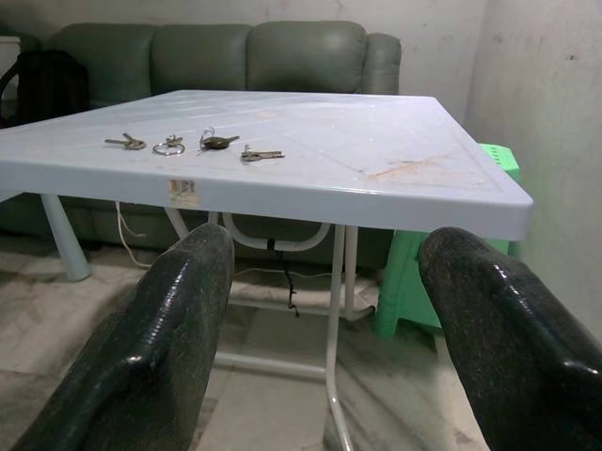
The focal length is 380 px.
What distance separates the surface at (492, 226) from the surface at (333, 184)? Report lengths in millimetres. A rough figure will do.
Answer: Around 164 millimeters
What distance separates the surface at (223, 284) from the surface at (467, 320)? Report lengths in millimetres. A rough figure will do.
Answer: Around 54 millimeters
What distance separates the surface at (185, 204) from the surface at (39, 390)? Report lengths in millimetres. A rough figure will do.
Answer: Around 925 millimeters
